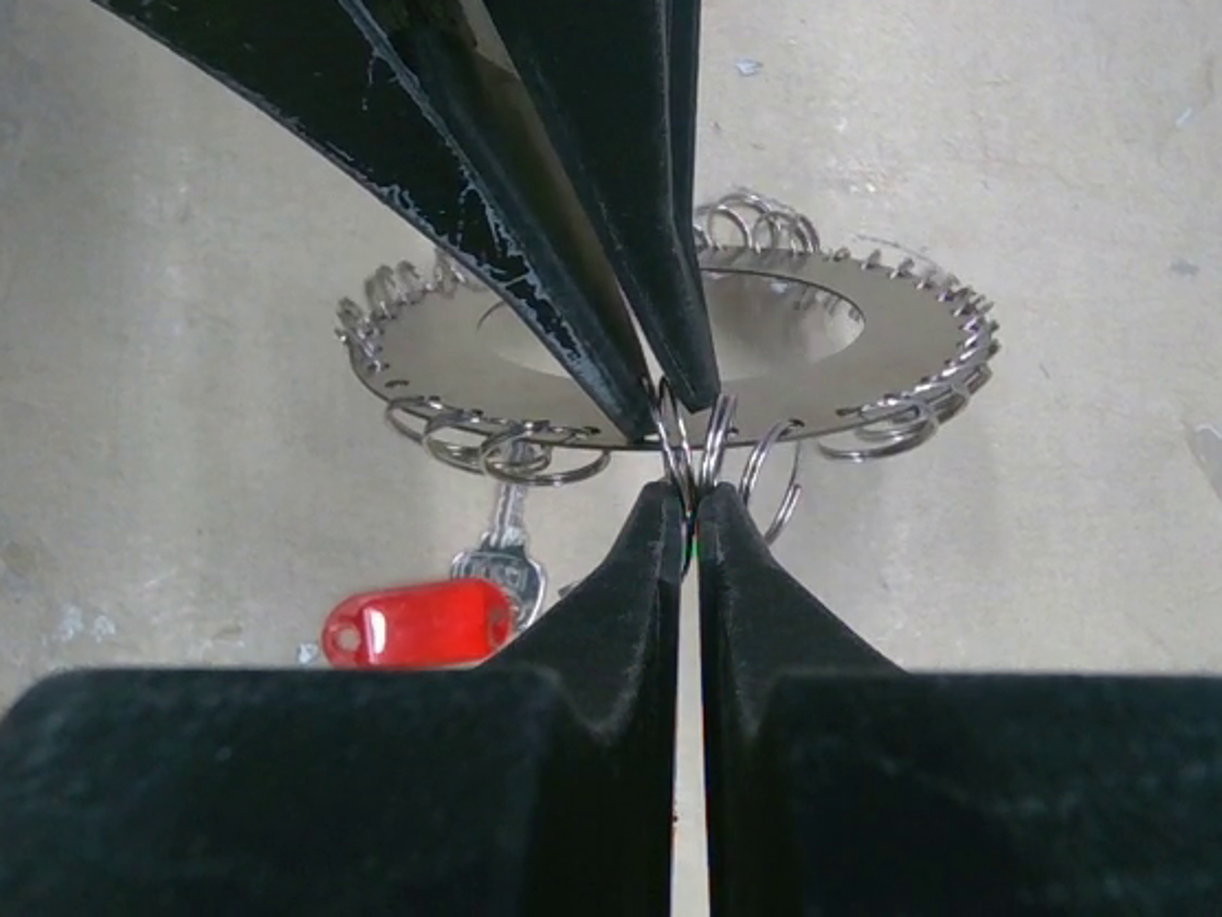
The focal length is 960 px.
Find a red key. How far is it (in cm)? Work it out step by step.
Pixel: (434, 625)
Edges: (321, 641), (510, 615)
Apparent size = √((510 − 321)² + (641 − 615)²) = 191 px
Real size ≈ 4.9 cm
Distance from the camera = focal length × real size / apparent size = 960 × 4.9 / 191 = 24.6 cm
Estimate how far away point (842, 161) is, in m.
0.296
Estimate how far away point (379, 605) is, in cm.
25.0
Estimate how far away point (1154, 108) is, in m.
0.318
